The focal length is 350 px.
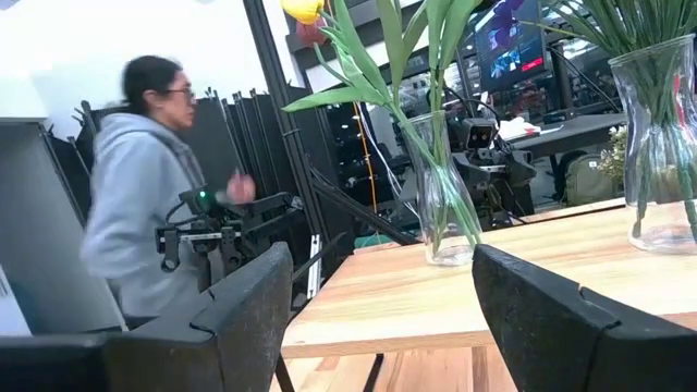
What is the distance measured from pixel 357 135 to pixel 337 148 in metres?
0.27

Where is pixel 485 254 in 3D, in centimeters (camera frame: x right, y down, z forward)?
(3.6, 1.6, 9.7)

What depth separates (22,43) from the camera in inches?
94.54

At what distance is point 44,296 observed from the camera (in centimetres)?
249.3

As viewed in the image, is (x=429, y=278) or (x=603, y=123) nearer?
(x=429, y=278)

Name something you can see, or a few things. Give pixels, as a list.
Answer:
- grey hoodie (143, 186)

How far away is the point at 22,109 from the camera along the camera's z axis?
8.143 feet

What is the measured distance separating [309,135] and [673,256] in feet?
9.75

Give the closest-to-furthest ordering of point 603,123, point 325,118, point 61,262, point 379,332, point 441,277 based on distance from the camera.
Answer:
point 379,332 → point 441,277 → point 603,123 → point 61,262 → point 325,118

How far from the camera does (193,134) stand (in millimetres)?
2462

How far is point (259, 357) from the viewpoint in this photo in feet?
0.26

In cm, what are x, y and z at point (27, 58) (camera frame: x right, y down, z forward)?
(-226.9, -95.5, 242.1)

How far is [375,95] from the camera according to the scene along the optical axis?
0.34 meters

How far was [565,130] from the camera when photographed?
1.19 meters

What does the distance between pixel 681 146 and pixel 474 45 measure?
60.91 inches

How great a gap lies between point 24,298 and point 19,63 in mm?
1662

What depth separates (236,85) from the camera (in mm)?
2884

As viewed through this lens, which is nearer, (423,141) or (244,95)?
(423,141)
